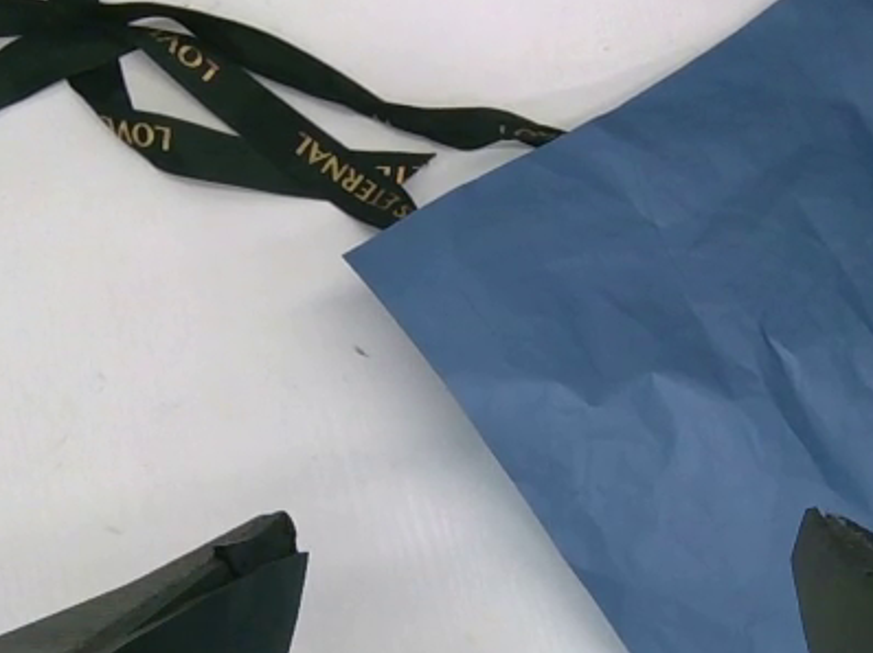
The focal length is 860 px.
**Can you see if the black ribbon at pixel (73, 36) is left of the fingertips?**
Yes.

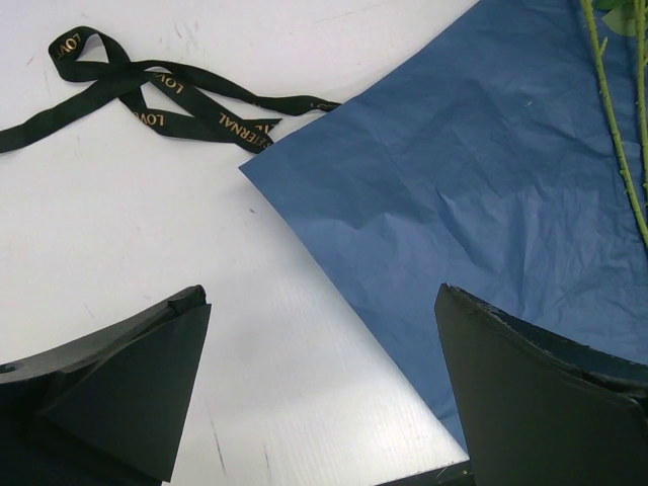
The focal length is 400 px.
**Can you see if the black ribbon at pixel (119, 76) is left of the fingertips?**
Yes.

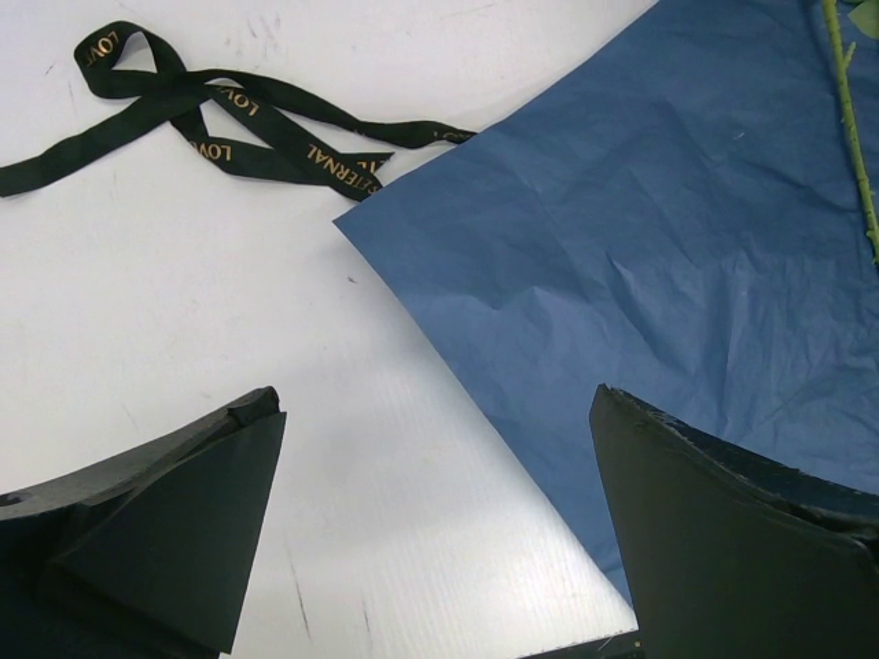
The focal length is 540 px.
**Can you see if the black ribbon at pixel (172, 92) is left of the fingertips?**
Yes.

